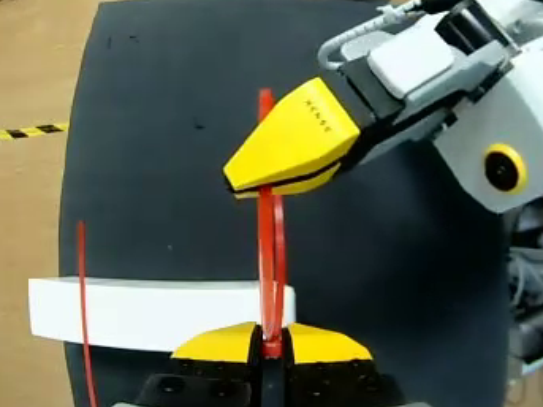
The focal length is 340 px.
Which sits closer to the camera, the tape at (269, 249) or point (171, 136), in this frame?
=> The tape at (269, 249).
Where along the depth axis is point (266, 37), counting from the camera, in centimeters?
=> 48.3 cm.
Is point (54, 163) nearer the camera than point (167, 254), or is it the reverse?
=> Point (167, 254).
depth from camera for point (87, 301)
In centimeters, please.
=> 28.5 cm.
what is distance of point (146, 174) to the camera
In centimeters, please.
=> 42.3 cm.
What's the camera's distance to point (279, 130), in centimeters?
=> 11.4 cm.
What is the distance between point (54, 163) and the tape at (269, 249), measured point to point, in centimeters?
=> 135.9 cm.
